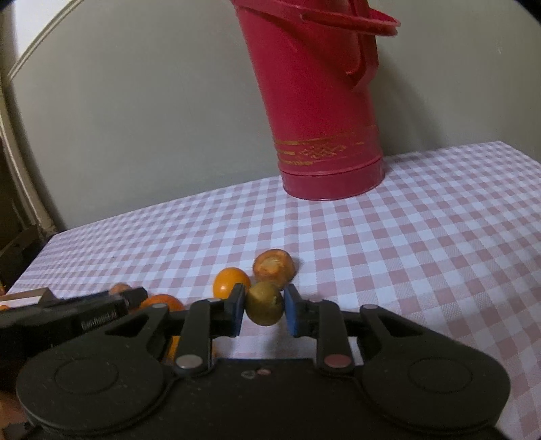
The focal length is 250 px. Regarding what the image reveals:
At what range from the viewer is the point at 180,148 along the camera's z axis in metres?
0.438

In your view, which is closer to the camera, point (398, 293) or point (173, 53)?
point (398, 293)

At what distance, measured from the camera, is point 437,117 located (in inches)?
13.34

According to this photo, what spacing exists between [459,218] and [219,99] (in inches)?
15.38

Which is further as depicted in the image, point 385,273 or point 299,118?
point 299,118

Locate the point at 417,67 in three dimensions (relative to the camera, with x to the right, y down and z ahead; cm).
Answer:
(25.9, -27.4, 30.1)

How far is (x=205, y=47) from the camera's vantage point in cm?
33.4

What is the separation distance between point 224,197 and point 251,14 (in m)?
0.276

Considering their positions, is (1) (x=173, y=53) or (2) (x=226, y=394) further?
(1) (x=173, y=53)

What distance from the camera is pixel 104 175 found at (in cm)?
48.7

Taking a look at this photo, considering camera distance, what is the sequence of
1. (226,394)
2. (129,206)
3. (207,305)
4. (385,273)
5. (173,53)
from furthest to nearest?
(129,206) > (173,53) > (385,273) > (207,305) > (226,394)

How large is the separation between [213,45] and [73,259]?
456 millimetres

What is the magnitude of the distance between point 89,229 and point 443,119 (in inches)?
30.28

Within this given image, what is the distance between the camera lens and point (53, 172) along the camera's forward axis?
1.638 feet

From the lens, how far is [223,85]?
0.369m

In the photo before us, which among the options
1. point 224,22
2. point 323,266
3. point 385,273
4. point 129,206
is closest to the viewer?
point 385,273

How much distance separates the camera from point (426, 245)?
0.190m

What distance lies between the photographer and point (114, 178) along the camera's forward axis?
0.488 metres

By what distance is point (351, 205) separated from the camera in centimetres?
27.8

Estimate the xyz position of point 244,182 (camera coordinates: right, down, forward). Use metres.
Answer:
(-0.037, -0.086, 0.459)

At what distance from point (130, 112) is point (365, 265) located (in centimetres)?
48.1

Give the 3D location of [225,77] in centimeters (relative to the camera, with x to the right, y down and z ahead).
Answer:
(-6.5, -25.2, 36.2)

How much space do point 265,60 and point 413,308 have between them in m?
0.283
